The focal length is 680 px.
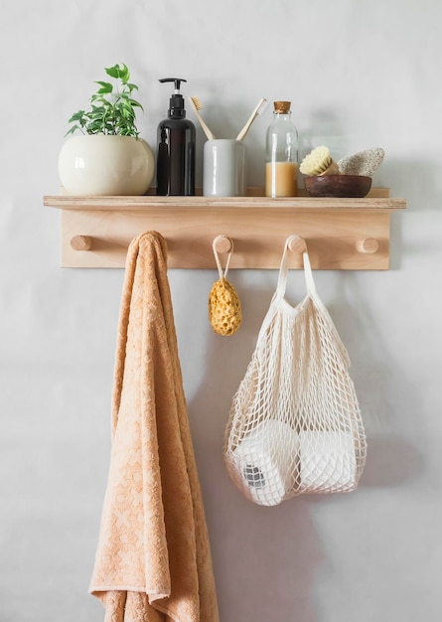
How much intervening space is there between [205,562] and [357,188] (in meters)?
0.64

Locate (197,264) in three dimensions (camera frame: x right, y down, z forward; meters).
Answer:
(-0.04, -0.08, 1.18)

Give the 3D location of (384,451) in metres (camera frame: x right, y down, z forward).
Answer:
(0.30, 0.25, 1.22)

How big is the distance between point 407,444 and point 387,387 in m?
0.11

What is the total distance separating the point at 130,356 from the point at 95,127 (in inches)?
14.6

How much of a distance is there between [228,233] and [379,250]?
0.27m

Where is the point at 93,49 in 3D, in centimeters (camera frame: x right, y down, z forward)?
(-22, -45, 118)

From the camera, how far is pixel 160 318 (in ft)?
3.51

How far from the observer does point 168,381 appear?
1.07 meters

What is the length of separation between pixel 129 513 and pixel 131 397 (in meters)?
0.17

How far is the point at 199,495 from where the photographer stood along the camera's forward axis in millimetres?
1108

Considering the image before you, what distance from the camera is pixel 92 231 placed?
1.17 meters

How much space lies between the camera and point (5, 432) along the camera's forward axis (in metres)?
1.21

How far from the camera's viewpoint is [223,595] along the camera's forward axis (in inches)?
48.0

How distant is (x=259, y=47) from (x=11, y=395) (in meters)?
0.75

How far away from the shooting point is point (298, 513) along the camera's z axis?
1.22 m

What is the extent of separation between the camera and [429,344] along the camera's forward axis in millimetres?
1221

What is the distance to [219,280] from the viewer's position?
3.78 ft
